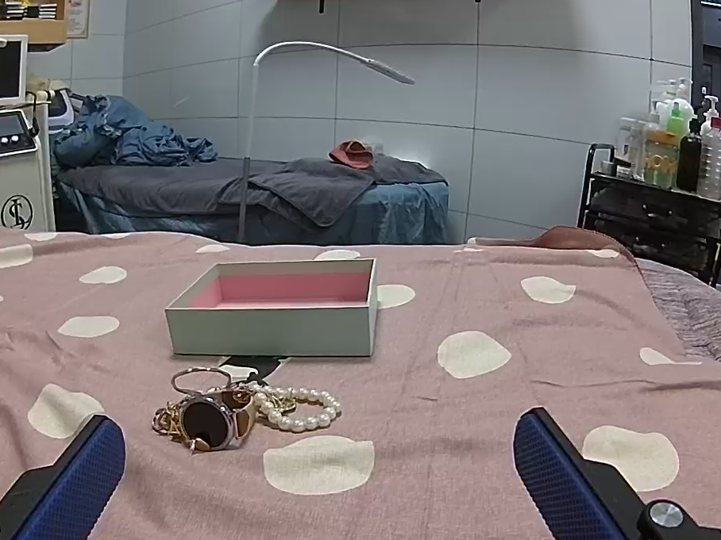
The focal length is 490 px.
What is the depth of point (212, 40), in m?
2.272
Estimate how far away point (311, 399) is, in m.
0.372
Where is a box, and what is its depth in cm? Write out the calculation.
Position in the image: (275, 310)
Edge pixels: (165, 309), (376, 307)
Size in the image = √((376 − 165)² + (309 − 307)²) = 211 px
True size ≈ 20.2 cm
Depth = focal length × true size / size in the image = 490 × 20.2 / 211 = 46.9 cm
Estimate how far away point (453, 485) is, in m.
0.260
